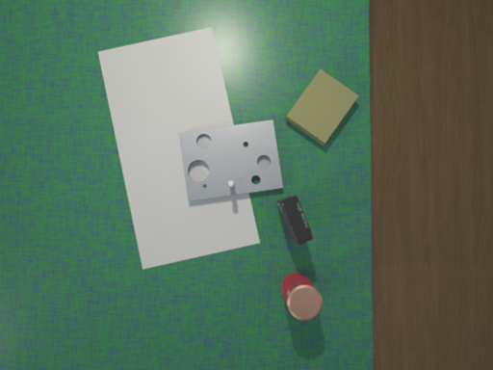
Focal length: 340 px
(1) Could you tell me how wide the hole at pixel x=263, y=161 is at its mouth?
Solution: 3.1 centimetres
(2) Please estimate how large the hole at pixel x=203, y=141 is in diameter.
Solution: 3.4 centimetres
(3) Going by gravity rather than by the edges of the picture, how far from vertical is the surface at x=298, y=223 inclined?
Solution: 90°
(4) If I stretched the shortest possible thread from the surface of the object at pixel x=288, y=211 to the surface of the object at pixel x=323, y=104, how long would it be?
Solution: 13.8 centimetres
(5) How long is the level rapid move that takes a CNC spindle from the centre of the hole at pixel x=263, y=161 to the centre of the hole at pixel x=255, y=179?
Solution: 4.3 centimetres
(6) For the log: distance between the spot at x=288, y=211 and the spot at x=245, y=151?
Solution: 18.3 centimetres
